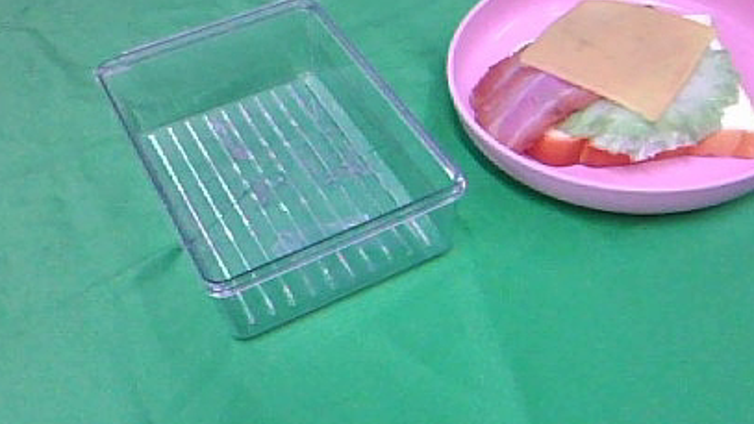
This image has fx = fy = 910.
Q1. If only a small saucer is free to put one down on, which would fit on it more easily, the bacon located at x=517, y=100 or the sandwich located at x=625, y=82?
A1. the bacon

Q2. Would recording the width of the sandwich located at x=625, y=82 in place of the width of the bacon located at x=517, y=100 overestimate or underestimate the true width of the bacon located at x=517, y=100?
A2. overestimate

